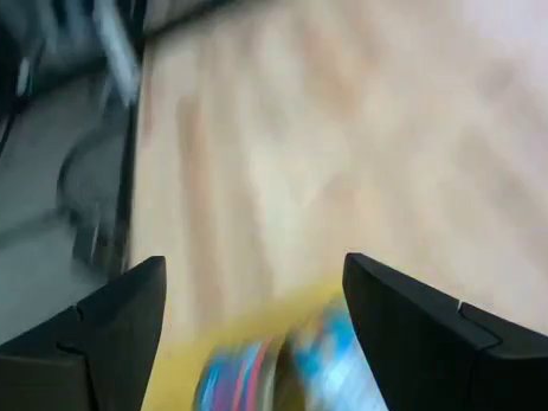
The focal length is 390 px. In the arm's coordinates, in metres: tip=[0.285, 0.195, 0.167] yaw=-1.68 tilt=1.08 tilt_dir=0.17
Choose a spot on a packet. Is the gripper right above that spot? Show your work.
Packet: pixel (342, 377)
Spot straight below the gripper: (344, 364)
Gap right in the picture ≈ -0.001 m
Gap up in the picture ≈ -0.005 m
Picture right, in the arm's axes = (cos(yaw), sin(yaw)) = (cos(-1.68), sin(-1.68)) = (-0.109, -0.994)
Picture up, in the arm's axes = (-sin(yaw), cos(yaw)) = (0.994, -0.109)
Move = gap right · picture right + gap up · picture up = -0.001 · (-0.109, -0.994) + (-0.005) · (0.994, -0.109) = (-0.005, 0.002) m
New position = tip + move = (0.285, 0.195) + (-0.005, 0.002) = (0.280, 0.197) m
Length of the move = √((-0.005)² + 0.002²) = 0.005 m
Lined up (within 0.02 m)? 0.005 < 0.02, so yes
